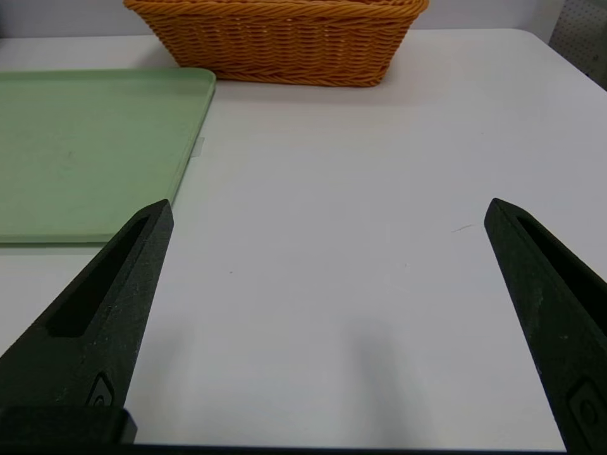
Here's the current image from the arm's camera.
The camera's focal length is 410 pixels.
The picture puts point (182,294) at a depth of 0.23 m.
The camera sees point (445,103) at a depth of 0.40 m.
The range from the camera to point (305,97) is 0.42 m.
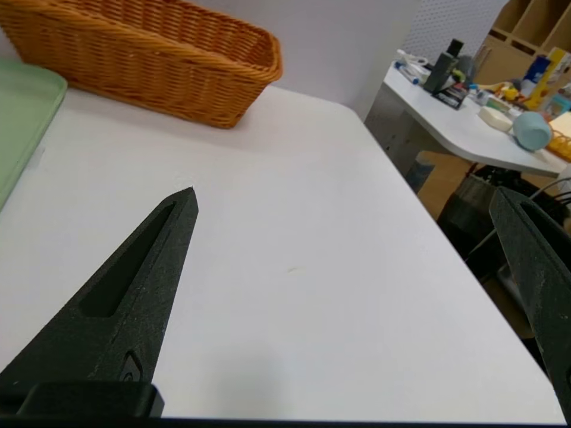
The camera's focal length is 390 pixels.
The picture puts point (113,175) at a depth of 0.33 m.
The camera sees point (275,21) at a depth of 0.56 m.
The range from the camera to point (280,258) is 0.31 m.
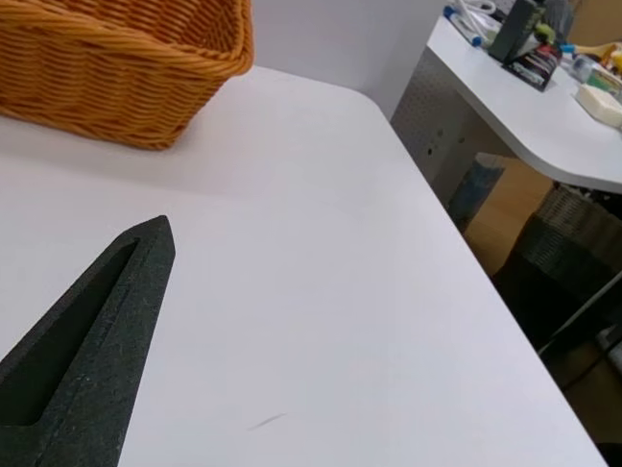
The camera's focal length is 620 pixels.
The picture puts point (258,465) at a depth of 0.27 m.
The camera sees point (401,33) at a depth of 0.64 m.
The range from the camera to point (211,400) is 0.29 m.
